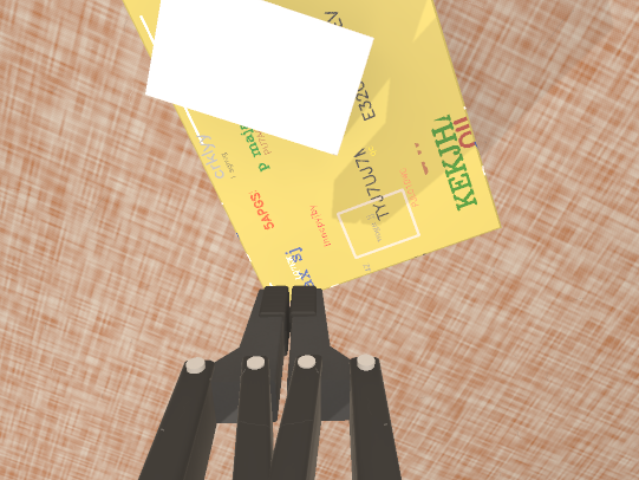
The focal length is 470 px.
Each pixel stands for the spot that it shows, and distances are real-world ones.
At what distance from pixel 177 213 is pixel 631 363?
29.4 cm

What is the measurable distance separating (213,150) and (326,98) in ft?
0.188

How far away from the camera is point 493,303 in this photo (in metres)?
0.281

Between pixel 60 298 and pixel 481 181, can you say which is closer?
pixel 481 181

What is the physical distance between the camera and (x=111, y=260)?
0.288 metres

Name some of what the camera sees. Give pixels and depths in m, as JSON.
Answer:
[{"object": "box", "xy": [392, 135], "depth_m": 0.169}, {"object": "block", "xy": [255, 63], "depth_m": 0.136}]

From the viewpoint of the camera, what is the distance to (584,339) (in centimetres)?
28.5

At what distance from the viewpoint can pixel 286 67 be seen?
0.136 metres

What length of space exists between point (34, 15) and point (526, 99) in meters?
0.257

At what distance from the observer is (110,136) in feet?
0.863

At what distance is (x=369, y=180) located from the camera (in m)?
0.176

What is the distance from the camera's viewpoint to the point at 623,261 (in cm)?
26.6

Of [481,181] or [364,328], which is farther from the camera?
[364,328]

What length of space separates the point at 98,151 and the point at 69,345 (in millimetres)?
132

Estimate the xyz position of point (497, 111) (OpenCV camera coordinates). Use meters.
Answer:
(0.094, -0.068, 0.244)

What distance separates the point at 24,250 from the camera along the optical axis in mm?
290

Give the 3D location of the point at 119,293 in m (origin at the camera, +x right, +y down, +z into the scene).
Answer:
(-0.124, 0.033, 0.296)
